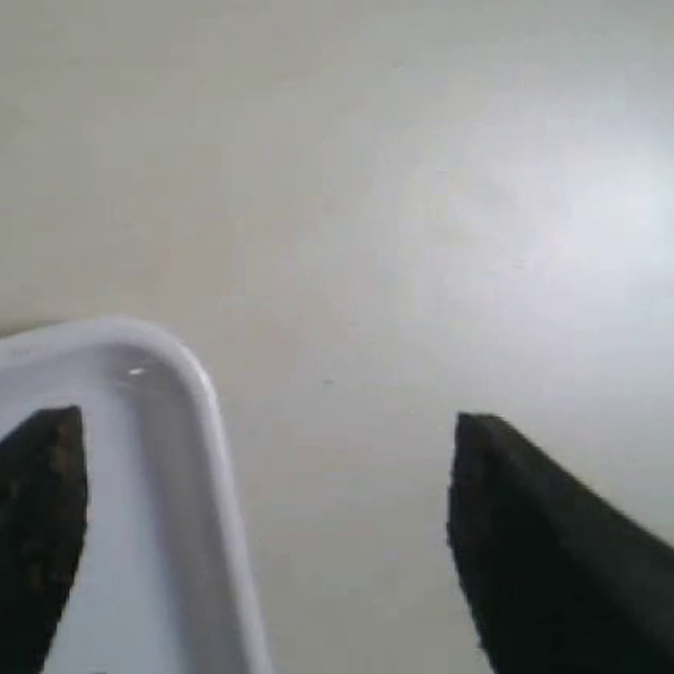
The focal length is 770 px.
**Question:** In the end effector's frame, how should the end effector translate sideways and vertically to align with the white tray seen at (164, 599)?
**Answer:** left: 1.1 inches / down: 3.2 inches

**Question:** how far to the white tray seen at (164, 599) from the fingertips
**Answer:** 4.1 inches

